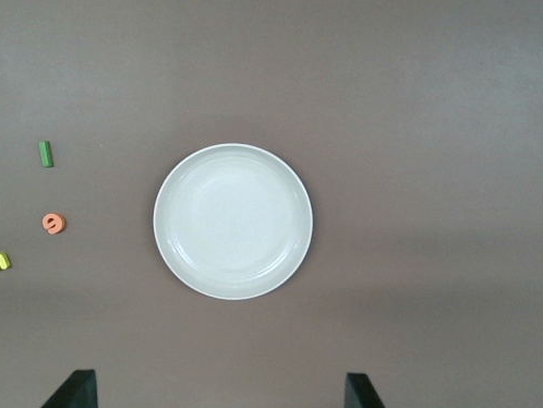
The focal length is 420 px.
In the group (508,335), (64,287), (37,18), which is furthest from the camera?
(508,335)

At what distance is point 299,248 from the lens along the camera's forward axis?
0.537 meters

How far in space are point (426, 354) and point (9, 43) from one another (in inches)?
26.54

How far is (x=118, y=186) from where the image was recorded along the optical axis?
53.4cm

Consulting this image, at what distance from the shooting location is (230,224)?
0.543 meters

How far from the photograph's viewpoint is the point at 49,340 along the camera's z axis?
1.837ft

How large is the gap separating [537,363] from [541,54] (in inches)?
16.27

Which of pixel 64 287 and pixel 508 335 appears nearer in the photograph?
pixel 64 287

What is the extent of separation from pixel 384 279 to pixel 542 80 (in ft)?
1.027

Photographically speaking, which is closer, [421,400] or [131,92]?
[131,92]

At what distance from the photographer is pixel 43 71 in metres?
0.510

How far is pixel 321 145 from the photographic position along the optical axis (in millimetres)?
538

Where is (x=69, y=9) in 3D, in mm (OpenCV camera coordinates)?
(-241, -232, 502)

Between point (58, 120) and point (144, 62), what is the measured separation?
0.130 metres

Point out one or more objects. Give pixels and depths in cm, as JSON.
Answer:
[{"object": "beige plate", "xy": [233, 220], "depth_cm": 54.2}]

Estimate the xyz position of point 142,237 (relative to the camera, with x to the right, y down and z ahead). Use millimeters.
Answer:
(-170, 44, 545)

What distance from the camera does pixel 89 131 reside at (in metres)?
0.523

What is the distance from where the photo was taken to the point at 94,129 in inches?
20.59
